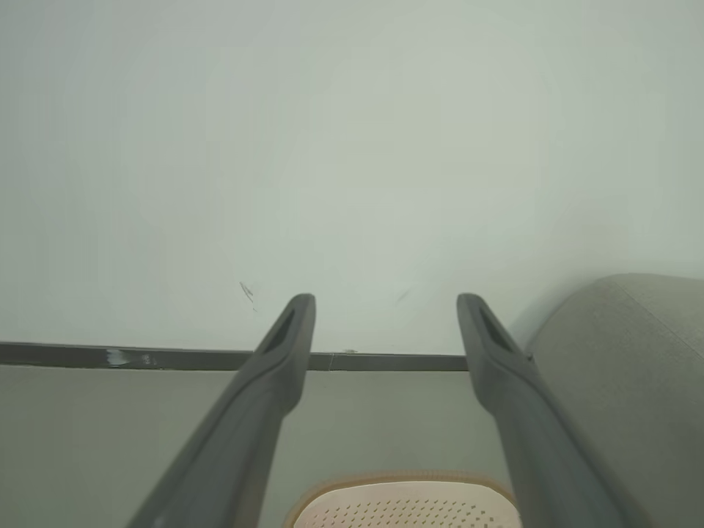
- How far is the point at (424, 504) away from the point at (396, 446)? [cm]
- ~17.3 cm
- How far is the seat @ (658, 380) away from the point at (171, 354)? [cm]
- ~72.3 cm
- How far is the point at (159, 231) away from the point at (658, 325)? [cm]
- ~69.3 cm
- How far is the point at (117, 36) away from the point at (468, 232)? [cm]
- ~48.8 cm
